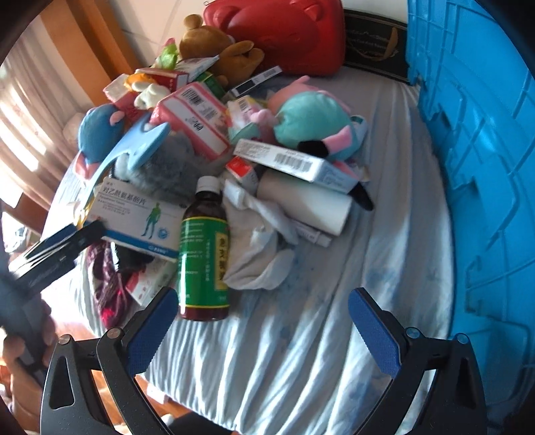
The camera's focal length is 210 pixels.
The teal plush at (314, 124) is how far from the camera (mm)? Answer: approximately 184 mm
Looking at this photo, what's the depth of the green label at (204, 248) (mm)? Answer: approximately 183 mm
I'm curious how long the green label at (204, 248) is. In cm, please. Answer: approximately 8 cm
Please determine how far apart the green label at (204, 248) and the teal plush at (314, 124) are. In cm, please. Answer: approximately 16 cm
